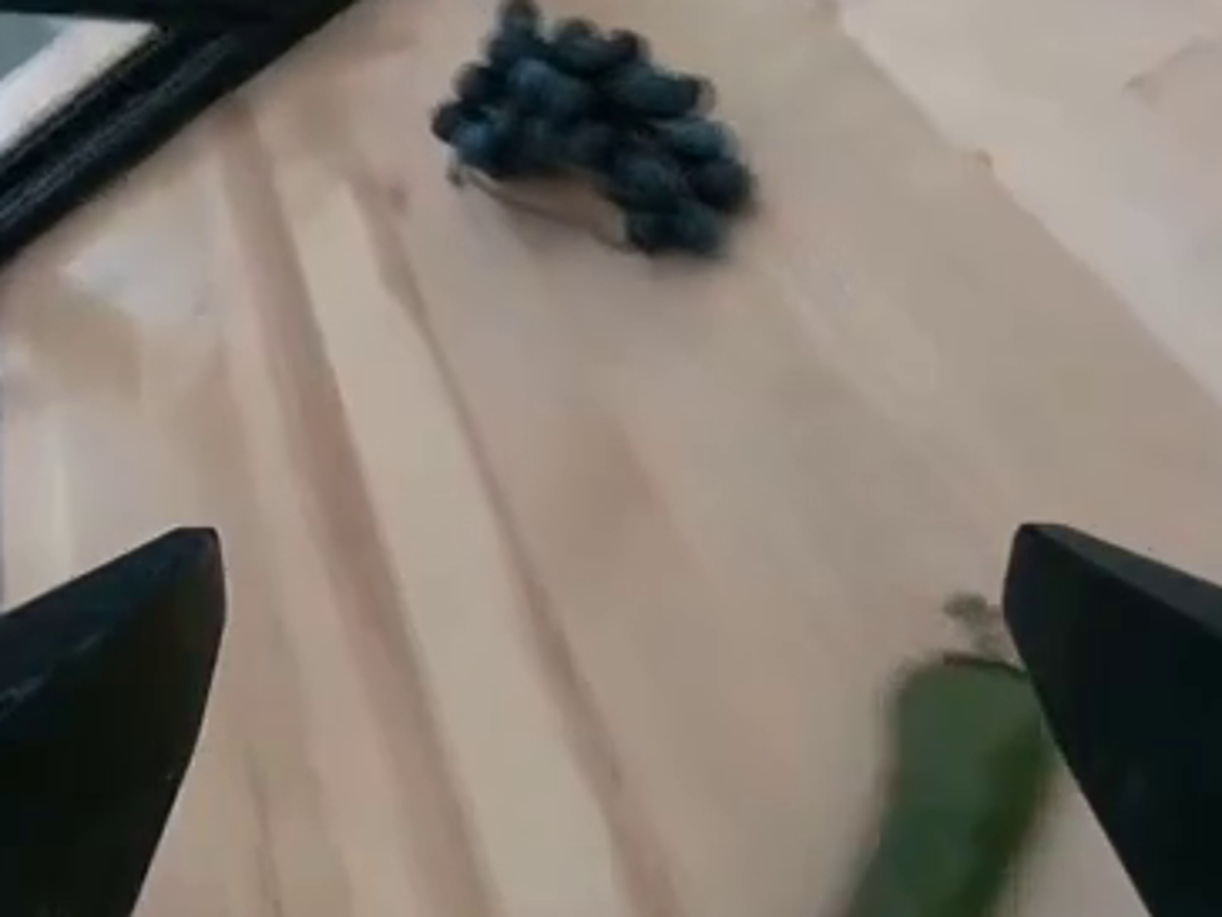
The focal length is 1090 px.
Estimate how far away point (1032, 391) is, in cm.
30.0
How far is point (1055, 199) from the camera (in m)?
0.32
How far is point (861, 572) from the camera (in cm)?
29.9
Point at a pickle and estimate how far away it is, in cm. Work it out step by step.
Position in the image: (948, 801)
Endpoints: (883, 782), (1040, 818)
Span in pixels = sqrt((1040 - 883)^2 + (818 - 782)^2) = 161 px
Actual span ≈ 3.5 cm
Distance = focal length * actual span / span in pixels = 1090 * 3.5 / 161 = 23.7 cm
